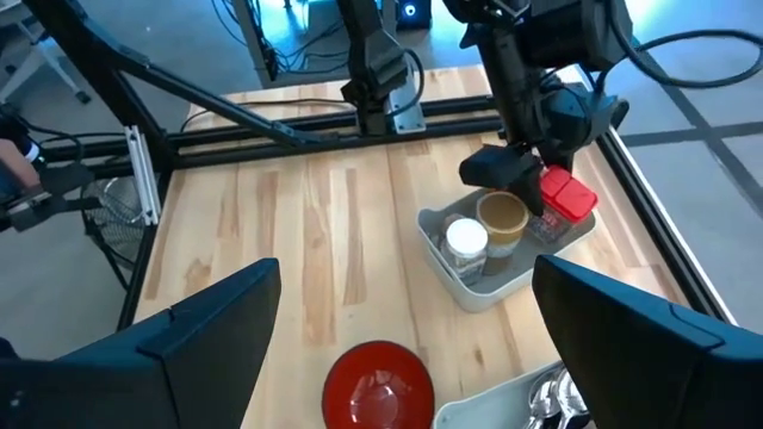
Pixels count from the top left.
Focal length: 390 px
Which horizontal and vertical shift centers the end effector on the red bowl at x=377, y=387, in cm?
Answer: Left by 1.3 centimetres, down by 27.4 centimetres.
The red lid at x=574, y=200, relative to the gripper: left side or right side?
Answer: Right.
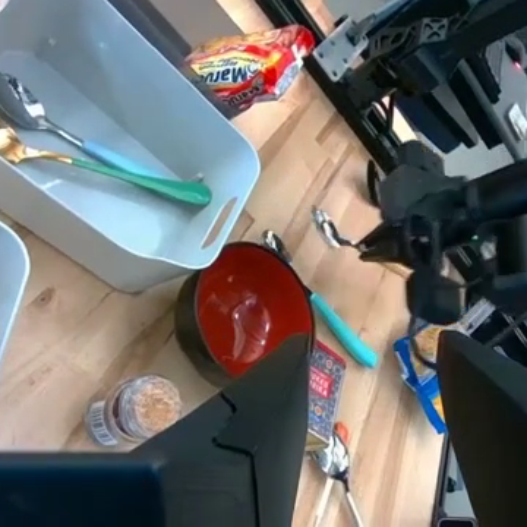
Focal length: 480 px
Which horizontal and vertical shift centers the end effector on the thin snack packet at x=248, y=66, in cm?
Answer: Left by 8.0 centimetres, up by 7.8 centimetres.
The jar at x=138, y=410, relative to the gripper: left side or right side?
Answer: Left.
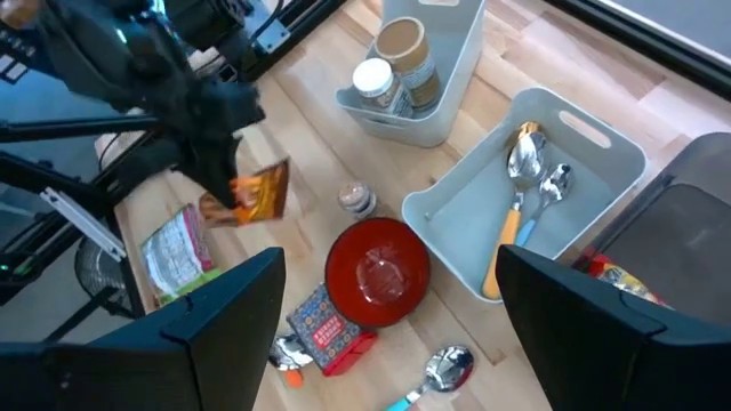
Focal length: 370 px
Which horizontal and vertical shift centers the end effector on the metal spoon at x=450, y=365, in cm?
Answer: Right by 7.6 centimetres, down by 22.7 centimetres.
